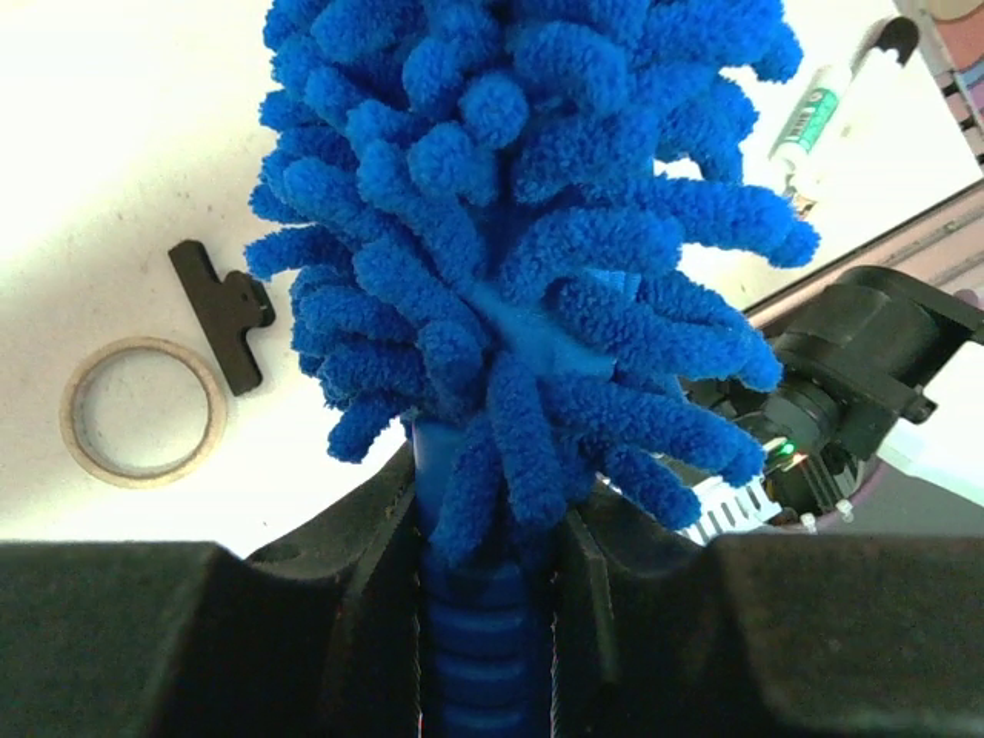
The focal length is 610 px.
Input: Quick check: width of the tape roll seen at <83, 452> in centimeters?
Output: 9.5 cm
